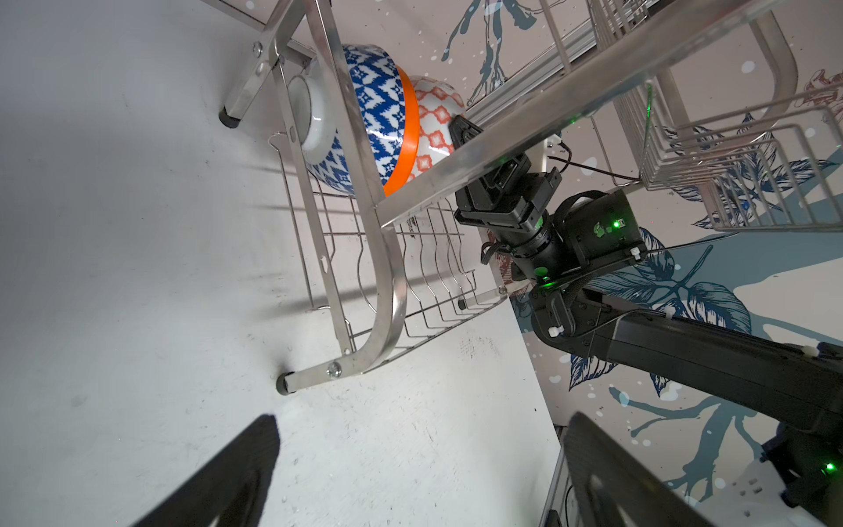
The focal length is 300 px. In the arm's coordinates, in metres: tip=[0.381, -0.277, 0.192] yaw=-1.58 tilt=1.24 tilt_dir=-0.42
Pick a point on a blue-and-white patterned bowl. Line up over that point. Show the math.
Blue-and-white patterned bowl: pixel (376, 77)
Going straight down, the gripper lands at: (207, 450)
Error right in the picture ≈ -0.016 m (measured in the arm's xy plane; from this camera angle, the point appears right of the landing spot)
Error up in the picture ≈ 0.208 m
Picture right, in the arm's axes = (cos(yaw), sin(yaw)) = (cos(-1.58), sin(-1.58)) = (-0.009, -1.000)
Picture up, in the arm's axes = (-sin(yaw), cos(yaw)) = (1.000, -0.009)
Move = error right · picture right + error up · picture up = -0.016 · (-0.009, -1.000) + 0.208 · (1.000, -0.009) = (0.208, 0.014) m
Goal = tip + move = (0.381, -0.277) + (0.208, 0.014) = (0.589, -0.263) m
Distance to move = √(0.208² + 0.014²) = 0.208 m
Lined up to begin with (within 0.02 m)? 0.208 ≥ 0.02, so no
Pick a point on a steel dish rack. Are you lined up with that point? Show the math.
Steel dish rack: pixel (566, 83)
Going straight down, the gripper lands at: (207, 450)
Error right in the picture ≈ -0.006 m (measured in the arm's xy plane; from this camera angle, the point appears right of the landing spot)
Error up in the picture ≈ 0.093 m
Picture right, in the arm's axes = (cos(yaw), sin(yaw)) = (cos(-1.58), sin(-1.58)) = (-0.009, -1.000)
Picture up, in the arm's axes = (-sin(yaw), cos(yaw)) = (1.000, -0.009)
Move = error right · picture right + error up · picture up = -0.006 · (-0.009, -1.000) + 0.093 · (1.000, -0.009) = (0.093, 0.005) m
Goal = tip + move = (0.381, -0.277) + (0.093, 0.005) = (0.474, -0.272) m
Distance to move = √(0.093² + 0.005²) = 0.093 m
Lined up (within 0.02 m)? 0.093 ≥ 0.02, so no
